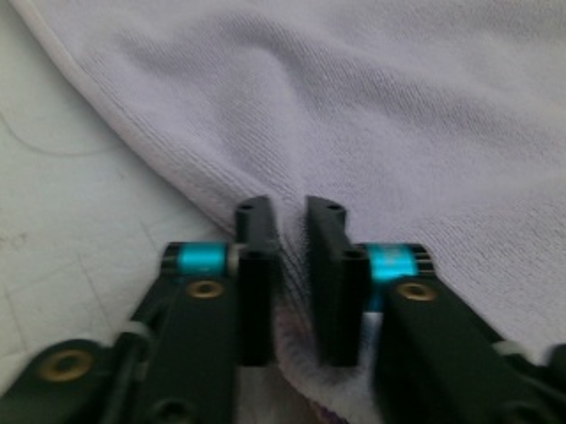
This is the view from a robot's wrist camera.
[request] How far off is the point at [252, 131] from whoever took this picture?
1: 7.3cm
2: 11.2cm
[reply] 2
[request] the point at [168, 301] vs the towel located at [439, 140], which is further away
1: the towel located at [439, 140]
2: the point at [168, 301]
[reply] 1
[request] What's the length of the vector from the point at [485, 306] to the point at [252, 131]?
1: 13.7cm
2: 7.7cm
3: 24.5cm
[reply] 2
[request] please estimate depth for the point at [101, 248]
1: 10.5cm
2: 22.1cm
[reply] 1
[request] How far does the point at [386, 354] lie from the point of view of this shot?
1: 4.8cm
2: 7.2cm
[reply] 2
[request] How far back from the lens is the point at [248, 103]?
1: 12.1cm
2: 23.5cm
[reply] 1
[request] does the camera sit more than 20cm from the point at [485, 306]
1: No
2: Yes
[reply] 1
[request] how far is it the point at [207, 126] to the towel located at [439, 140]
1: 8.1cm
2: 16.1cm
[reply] 1
